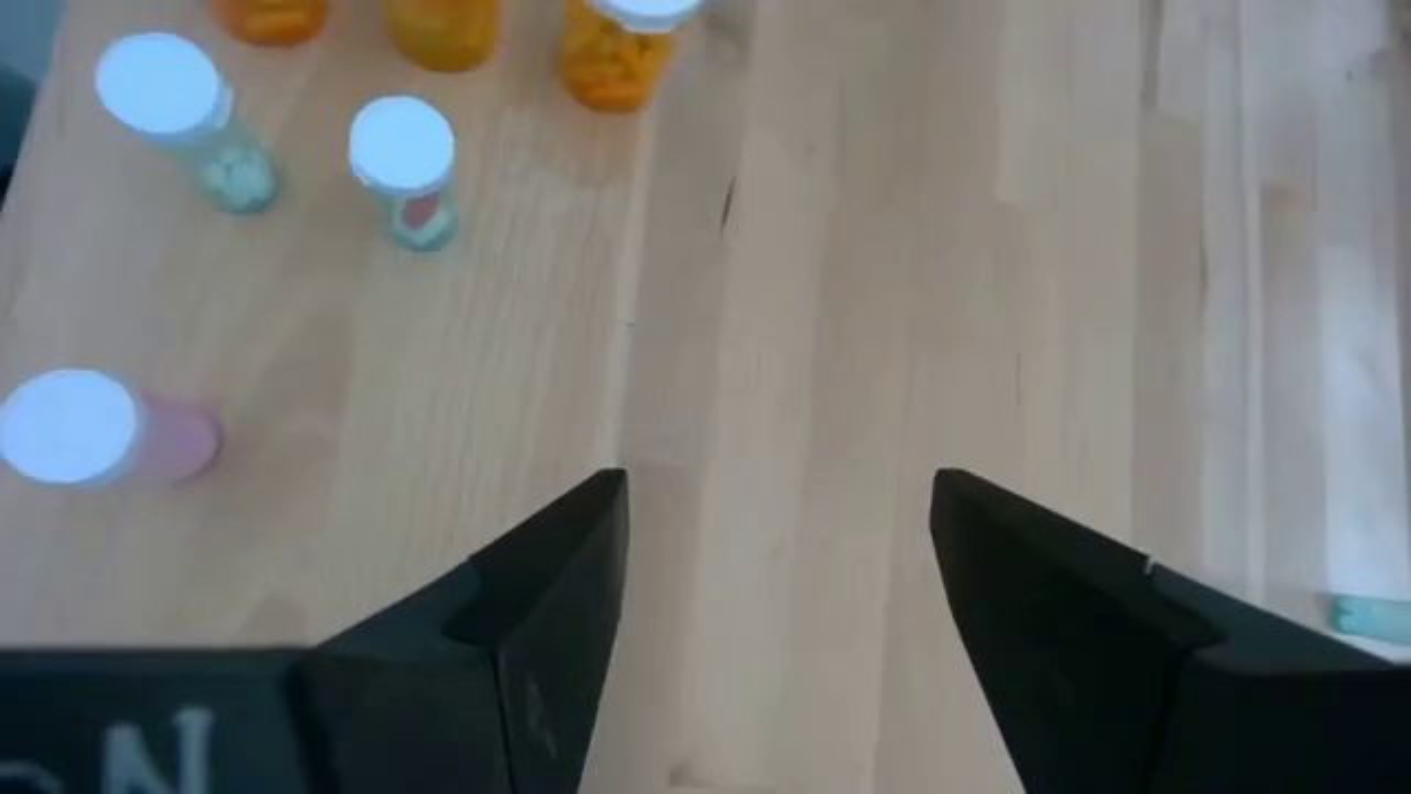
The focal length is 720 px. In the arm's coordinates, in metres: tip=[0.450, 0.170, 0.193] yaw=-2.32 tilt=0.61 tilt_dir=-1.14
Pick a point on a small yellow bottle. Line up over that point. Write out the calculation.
Small yellow bottle: at (620, 31)
Spot straight below the gripper: (609, 527)
Error right in the image ≈ -0.015 m
Error up in the image ≈ 0.153 m
Image right, in the arm's axes = (cos(yaw), sin(yaw)) = (cos(-2.32), sin(-2.32)) = (-0.681, -0.732)
Image up, in the arm's axes = (-sin(yaw), cos(yaw)) = (0.732, -0.681)
Move = error right × image right + error up × image up = -0.015 × (-0.681, -0.732) + 0.153 × (0.732, -0.681) = (0.122, -0.093) m
Goal = tip + move = (0.450, 0.170) + (0.122, -0.093) = (0.572, 0.077) m
Distance to move = √(0.122² + (-0.093)²) = 0.153 m
Lined up already (within 0.02 m)? 0.153 ≥ 0.02, so no
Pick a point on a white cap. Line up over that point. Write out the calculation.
White cap: at (400, 135)
Spot straight below the gripper: (609, 527)
Error right in the image ≈ -0.074 m
Error up in the image ≈ 0.102 m
Image right, in the arm's axes = (cos(yaw), sin(yaw)) = (cos(-2.32), sin(-2.32)) = (-0.681, -0.732)
Image up, in the arm's axes = (-sin(yaw), cos(yaw)) = (0.732, -0.681)
Move = error right × image right + error up × image up = -0.074 × (-0.681, -0.732) + 0.102 × (0.732, -0.681) = (0.125, -0.015) m
Goal = tip + move = (0.450, 0.170) + (0.125, -0.015) = (0.575, 0.155) m
Distance to move = √(0.125² + (-0.015)²) = 0.126 m
Lined up already (within 0.02 m)? 0.126 ≥ 0.02, so no
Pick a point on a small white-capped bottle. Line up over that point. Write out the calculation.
Small white-capped bottle: at (164, 91)
Spot straight below the gripper: (609, 527)
Error right in the image ≈ -0.130 m
Error up in the image ≈ 0.104 m
Image right, in the arm's axes = (cos(yaw), sin(yaw)) = (cos(-2.32), sin(-2.32)) = (-0.681, -0.732)
Image up, in the arm's axes = (-sin(yaw), cos(yaw)) = (0.732, -0.681)
Move = error right × image right + error up × image up = -0.130 × (-0.681, -0.732) + 0.104 × (0.732, -0.681) = (0.165, 0.024) m
Goal = tip + move = (0.450, 0.170) + (0.165, 0.024) = (0.615, 0.194) m
Distance to move = √(0.165² + 0.024²) = 0.167 m
Lined up already (within 0.02 m)? 0.167 ≥ 0.02, so no
